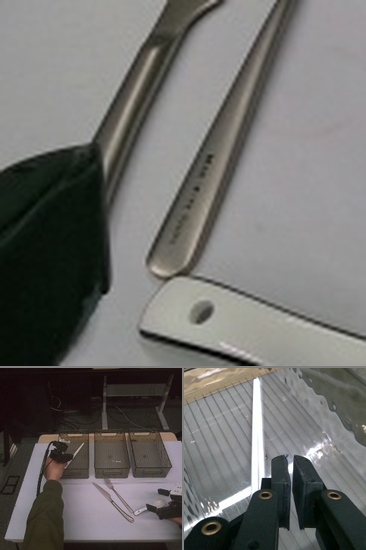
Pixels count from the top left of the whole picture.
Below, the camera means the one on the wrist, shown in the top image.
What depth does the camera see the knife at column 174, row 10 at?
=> 0.242 meters
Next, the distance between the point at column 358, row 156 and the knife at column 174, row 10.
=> 0.101 meters
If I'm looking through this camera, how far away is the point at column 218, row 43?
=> 0.226 meters
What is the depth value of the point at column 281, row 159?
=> 0.186 meters
